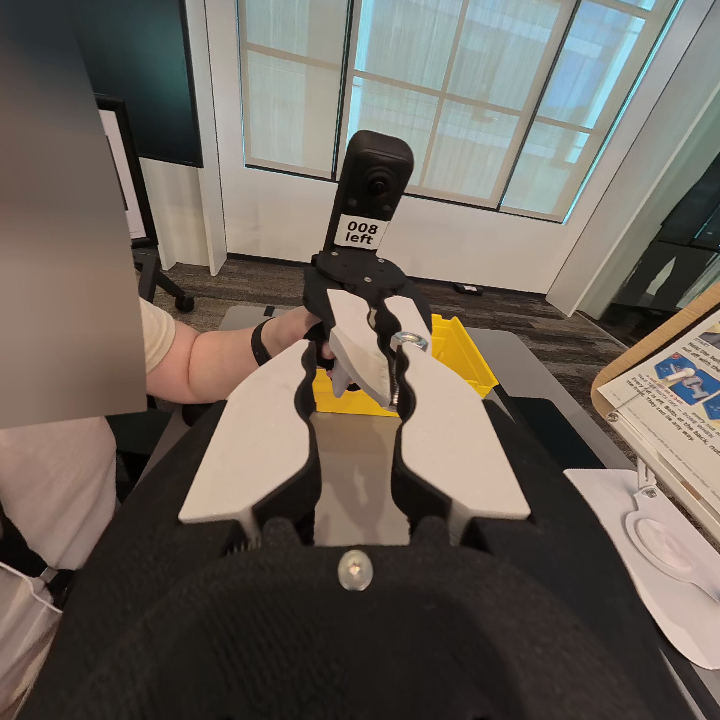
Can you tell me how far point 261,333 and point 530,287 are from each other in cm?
359.3

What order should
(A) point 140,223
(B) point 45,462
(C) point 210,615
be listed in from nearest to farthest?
(C) point 210,615, (B) point 45,462, (A) point 140,223

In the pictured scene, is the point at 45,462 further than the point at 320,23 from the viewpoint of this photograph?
No

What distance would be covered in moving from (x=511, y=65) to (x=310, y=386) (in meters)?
3.265

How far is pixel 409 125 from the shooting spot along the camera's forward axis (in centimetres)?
239.1

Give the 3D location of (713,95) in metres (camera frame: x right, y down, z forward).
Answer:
(2.418, -1.815, 2.069)

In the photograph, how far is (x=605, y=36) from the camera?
219.9cm

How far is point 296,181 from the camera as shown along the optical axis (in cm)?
247.7

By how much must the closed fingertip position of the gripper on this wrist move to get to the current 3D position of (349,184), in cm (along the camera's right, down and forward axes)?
(-0.5, -11.3, 6.0)

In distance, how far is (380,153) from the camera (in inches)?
7.46

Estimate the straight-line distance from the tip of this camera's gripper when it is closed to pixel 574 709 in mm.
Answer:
122

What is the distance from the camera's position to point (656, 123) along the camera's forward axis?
2.386m

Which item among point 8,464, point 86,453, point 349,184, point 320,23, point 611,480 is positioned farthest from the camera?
point 320,23

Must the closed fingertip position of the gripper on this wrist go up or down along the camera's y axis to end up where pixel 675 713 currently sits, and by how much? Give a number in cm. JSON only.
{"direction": "down", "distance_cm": 5.3}

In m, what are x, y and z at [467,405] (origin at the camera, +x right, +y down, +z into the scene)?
(0.033, 0.014, 0.092)

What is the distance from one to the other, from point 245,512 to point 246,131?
298.1 centimetres

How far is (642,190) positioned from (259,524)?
3.622 m

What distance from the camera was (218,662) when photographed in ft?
0.134

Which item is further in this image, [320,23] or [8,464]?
[320,23]

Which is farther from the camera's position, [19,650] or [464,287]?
[464,287]

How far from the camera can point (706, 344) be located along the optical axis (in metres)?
0.346

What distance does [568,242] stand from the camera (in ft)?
9.870

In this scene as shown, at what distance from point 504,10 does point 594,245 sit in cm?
194.4

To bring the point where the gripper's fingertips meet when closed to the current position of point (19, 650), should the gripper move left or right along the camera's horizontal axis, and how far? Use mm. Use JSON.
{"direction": "left", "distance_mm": 276}

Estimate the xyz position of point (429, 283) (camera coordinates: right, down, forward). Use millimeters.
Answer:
(714, -791, 3116)

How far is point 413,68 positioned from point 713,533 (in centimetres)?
297.9

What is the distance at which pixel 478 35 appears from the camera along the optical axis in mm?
2128
